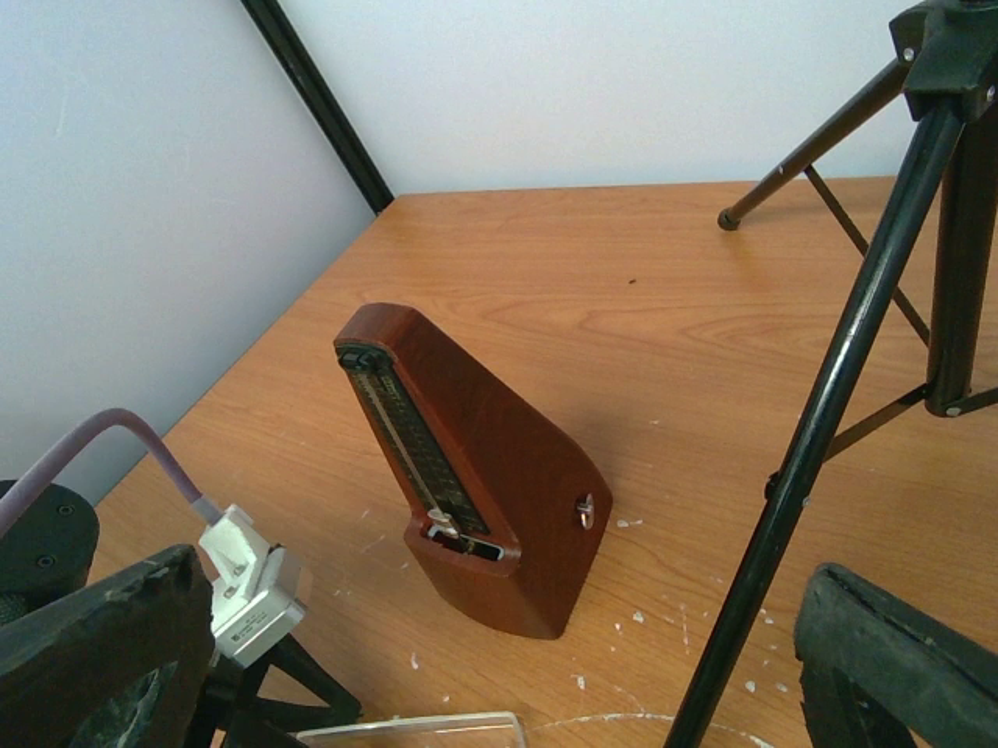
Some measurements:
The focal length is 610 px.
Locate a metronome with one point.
(474, 468)
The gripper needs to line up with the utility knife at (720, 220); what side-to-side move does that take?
I'd need a view that shows the utility knife, and this one doesn't.
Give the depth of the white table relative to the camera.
No white table in view, so I can't say.
